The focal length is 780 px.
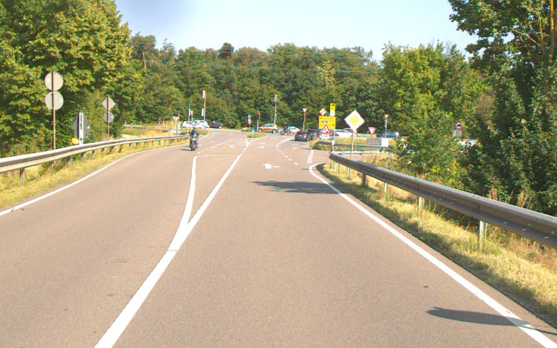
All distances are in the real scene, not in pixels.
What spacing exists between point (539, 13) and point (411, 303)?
1112 cm

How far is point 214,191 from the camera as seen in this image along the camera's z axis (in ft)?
64.9

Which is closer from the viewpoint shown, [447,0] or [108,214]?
[108,214]

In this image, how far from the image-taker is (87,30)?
39235mm

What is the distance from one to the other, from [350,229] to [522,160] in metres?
4.35

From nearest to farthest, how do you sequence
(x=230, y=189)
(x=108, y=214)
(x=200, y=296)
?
(x=200, y=296)
(x=108, y=214)
(x=230, y=189)

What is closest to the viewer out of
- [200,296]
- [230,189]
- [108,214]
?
[200,296]

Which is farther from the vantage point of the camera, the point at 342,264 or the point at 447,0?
the point at 447,0

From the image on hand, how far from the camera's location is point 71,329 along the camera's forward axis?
6.12m

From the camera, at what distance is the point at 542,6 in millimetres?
17527

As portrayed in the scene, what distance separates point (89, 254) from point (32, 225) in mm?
3204

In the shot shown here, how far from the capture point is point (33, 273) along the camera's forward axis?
850 cm

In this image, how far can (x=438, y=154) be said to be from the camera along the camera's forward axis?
122 feet

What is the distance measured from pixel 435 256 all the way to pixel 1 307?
5434mm

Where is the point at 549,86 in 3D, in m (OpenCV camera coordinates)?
(5.56, -1.70, 15.87)

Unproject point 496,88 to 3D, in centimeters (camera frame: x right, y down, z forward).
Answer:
(483, -181, 1712)

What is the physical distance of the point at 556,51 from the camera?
735 inches

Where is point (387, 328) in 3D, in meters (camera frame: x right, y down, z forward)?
(0.88, 1.18, 6.33)

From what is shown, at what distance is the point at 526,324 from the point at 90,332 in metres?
3.53

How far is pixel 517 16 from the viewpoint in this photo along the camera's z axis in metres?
16.7

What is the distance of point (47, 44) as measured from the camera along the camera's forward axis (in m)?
37.2

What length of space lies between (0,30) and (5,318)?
1799 cm
